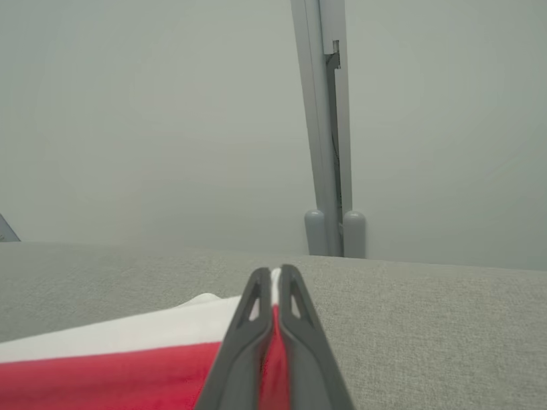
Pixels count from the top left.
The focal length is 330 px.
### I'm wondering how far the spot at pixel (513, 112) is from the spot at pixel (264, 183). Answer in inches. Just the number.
15.0

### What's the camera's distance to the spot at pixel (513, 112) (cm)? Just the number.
43.9

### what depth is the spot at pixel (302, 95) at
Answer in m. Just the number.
0.525

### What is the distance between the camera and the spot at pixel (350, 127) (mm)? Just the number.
521

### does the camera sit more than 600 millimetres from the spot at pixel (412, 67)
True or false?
False

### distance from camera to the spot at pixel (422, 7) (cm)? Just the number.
42.3

